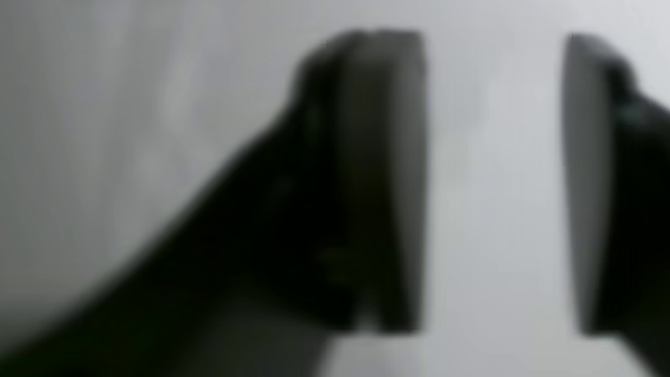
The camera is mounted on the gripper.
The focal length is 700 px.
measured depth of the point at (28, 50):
22.8 cm.
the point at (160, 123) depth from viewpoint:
22.2 cm.
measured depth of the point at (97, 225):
22.1 cm.
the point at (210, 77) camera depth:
22.1 cm.
